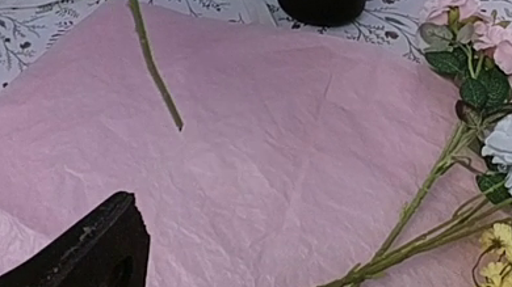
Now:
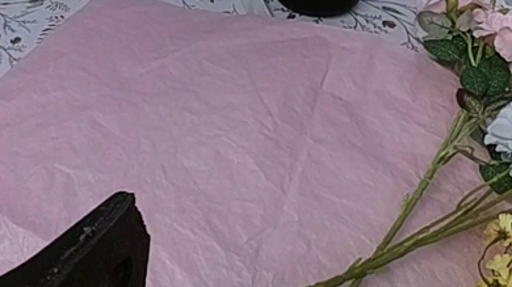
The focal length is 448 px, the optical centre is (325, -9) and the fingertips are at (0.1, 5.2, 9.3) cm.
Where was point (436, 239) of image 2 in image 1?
[433, 246]
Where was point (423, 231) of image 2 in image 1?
[420, 238]
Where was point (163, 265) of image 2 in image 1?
[170, 267]
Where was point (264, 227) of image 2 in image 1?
[267, 232]
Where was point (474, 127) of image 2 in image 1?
[472, 139]
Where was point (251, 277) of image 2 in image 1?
[254, 279]
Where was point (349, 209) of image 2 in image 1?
[350, 215]
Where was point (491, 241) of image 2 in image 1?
[486, 249]
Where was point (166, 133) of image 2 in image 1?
[173, 139]
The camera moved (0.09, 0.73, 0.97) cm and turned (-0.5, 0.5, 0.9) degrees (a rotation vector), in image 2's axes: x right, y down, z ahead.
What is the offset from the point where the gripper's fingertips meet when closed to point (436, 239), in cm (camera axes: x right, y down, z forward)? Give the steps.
Match in image 1: (433, 246)
Lens distortion: too large to triangulate
Depth ≈ 22.9 cm
Right of the camera ≈ 6.5 cm
Down from the camera ≈ 14.5 cm
Offset = (right, down, depth) - fingertips = (6.5, 14.5, 22.9) - (0.1, 5.2, 9.3) = (6.4, 9.3, 13.6) cm
Between the fingers? no
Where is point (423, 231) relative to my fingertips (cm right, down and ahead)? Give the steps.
Match in image 1: (420, 238)
Lens distortion: too large to triangulate
Depth ≈ 23.3 cm
Right of the camera ≈ 5.8 cm
Down from the camera ≈ 14.2 cm
Offset = (right, down, depth) - fingertips = (5.8, 14.2, 23.3) - (0.1, 5.2, 9.3) = (5.7, 9.0, 14.0) cm
Between the fingers? no
